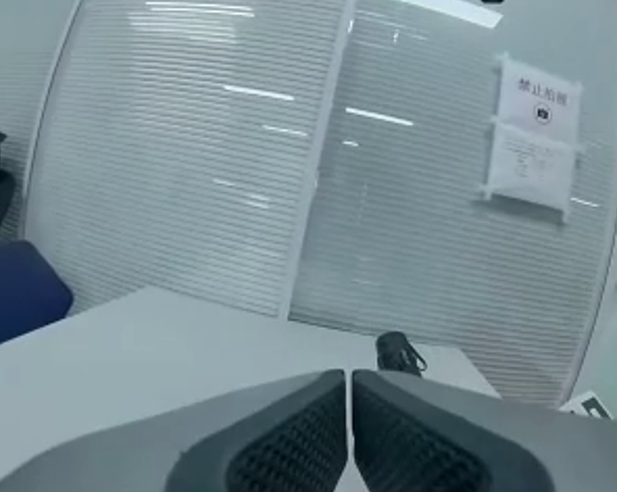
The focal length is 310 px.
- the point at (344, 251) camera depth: 90.6 cm
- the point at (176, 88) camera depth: 90.1 cm
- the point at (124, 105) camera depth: 92.6 cm
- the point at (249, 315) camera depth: 91.2 cm
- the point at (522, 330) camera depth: 87.8 cm
